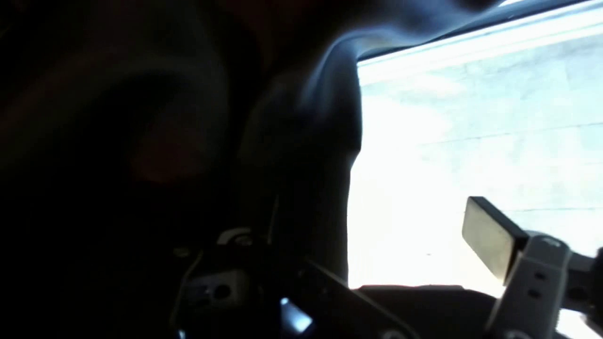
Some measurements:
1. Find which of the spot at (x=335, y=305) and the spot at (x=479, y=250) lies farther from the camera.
spot at (x=479, y=250)
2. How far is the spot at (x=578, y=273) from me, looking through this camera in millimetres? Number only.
112
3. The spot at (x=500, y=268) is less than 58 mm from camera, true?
nope
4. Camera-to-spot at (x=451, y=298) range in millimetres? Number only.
92
